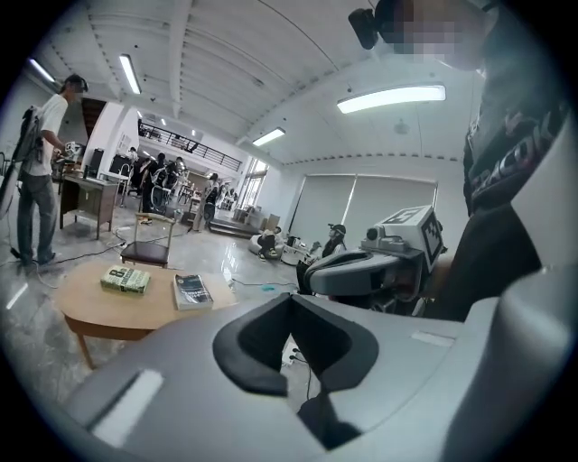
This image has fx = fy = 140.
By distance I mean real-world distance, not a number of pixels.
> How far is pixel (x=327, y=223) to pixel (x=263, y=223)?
Approx. 2619 millimetres
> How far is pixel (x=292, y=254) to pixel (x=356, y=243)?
Approx. 1616 millimetres
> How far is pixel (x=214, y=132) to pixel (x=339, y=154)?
Approx. 3548 millimetres
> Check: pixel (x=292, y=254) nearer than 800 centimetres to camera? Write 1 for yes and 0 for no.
1
